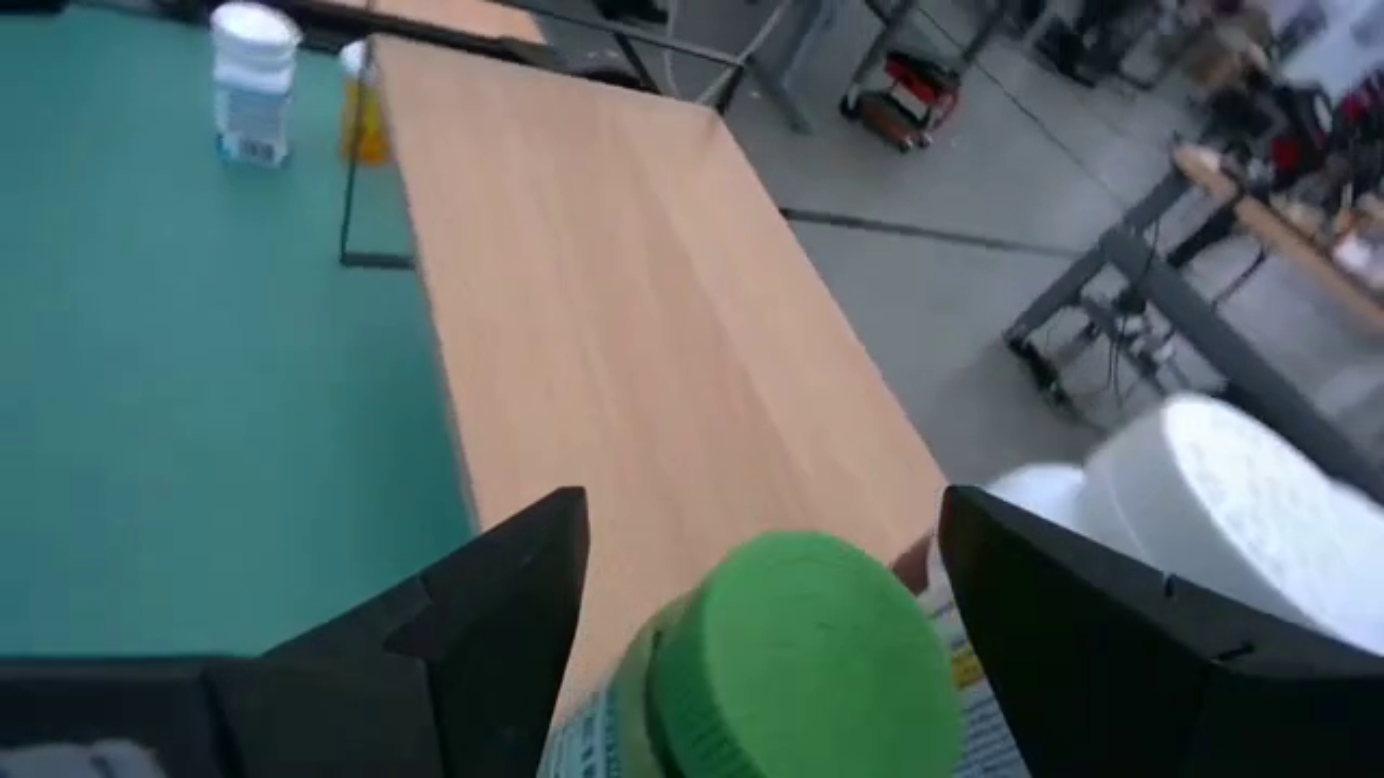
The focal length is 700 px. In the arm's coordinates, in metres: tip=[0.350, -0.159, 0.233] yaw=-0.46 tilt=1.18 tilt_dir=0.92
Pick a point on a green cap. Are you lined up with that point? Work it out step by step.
Green cap: pixel (801, 651)
Where the gripper would land if it went straight down: (745, 531)
Gap right in the picture ≈ 0.008 m
Gap up in the picture ≈ -0.018 m
Picture right, in the arm's axes = (cos(yaw), sin(yaw)) = (cos(-0.46), sin(-0.46)) = (0.896, -0.444)
Picture up, in the arm's axes = (-sin(yaw), cos(yaw)) = (0.444, 0.896)
Move = gap right · picture right + gap up · picture up = 0.008 · (0.896, -0.444) + (-0.018) · (0.444, 0.896) = (-0.001, -0.020) m
Target = tip + move = (0.350, -0.159) + (-0.001, -0.020) = (0.349, -0.179) m
Distance to move = √((-0.001)² + (-0.020)²) = 0.02002 m
Lined up (within 0.02 m)? 0.02002 ≥ 0.02, so no
